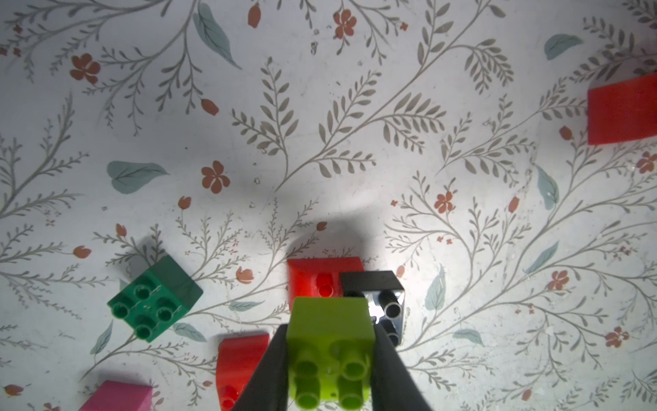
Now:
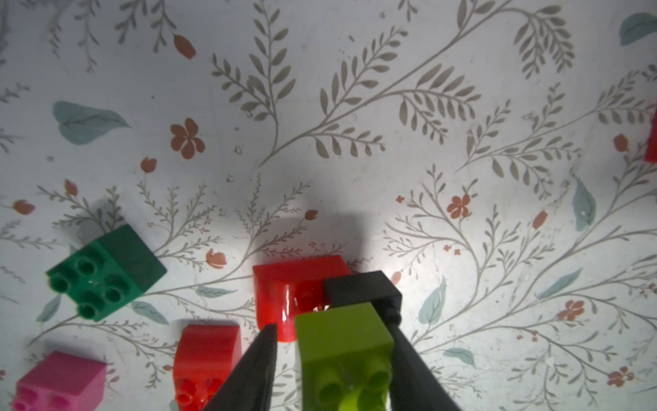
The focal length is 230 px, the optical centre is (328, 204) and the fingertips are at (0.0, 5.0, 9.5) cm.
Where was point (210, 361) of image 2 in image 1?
[248, 368]
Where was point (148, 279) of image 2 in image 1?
[189, 300]
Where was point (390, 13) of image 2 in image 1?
[366, 61]
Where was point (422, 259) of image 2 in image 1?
[420, 251]
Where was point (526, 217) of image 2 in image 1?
[502, 204]
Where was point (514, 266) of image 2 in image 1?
[500, 248]
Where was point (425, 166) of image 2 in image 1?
[410, 173]
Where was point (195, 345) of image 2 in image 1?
[233, 355]
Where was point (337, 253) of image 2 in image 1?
[347, 256]
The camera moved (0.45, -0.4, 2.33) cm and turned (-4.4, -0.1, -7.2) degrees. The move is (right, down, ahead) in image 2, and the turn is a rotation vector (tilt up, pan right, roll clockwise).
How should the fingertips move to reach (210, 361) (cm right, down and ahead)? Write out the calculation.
Same point in image 1: (248, 368)
Lens distortion: small
Corrected for the turn = (248, 368) rotated by (4.4, 0.1, 7.2) degrees = (234, 332)
Shift in y = 332 - 361 = -29 px
Pixels from centre = 332 - 204 = 128 px
Depth = (focal length * move down - pixels from centre * move ahead) / shift = (230 * (-0.4) - 128 * 2.33) / (-29) = (-92 - 298.24) / (-29) = -390.24 / (-29) = 13.5 cm
Right of the camera ≈ -7.0 cm
Down from the camera ≈ 8.7 cm
Offset = (right, down, depth) - fingertips = (-7.0, 8.7, 13.5) - (0.0, 5.0, 9.5) = (-7.0, 3.7, 4.0) cm
Is that point where the fingertips would close? no
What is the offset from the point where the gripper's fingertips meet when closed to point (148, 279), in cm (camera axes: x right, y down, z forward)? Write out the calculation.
Same point in image 1: (189, 300)
Lens distortion: small
Corrected for the turn = (189, 300) rotated by (4.4, 0.1, 7.2) degrees = (184, 262)
Shift in x = 184 - 148 = 36 px
Pixels from centre = 184 - 328 = -144 px
Depth = (focal length * move right - pixels from centre * move ahead) / shift = (230 * 0.45 - (-144) * 2.33) / 36 = (103.5 - (-335.52)) / 36 = 439.02 / 36 = 12.2 cm
Right of the camera ≈ -9.6 cm
Down from the camera ≈ 3.7 cm
Offset = (right, down, depth) - fingertips = (-9.6, 3.7, 12.2) - (0.0, 5.0, 9.5) = (-9.6, -1.3, 2.7) cm
Is that point where the fingertips would close? no
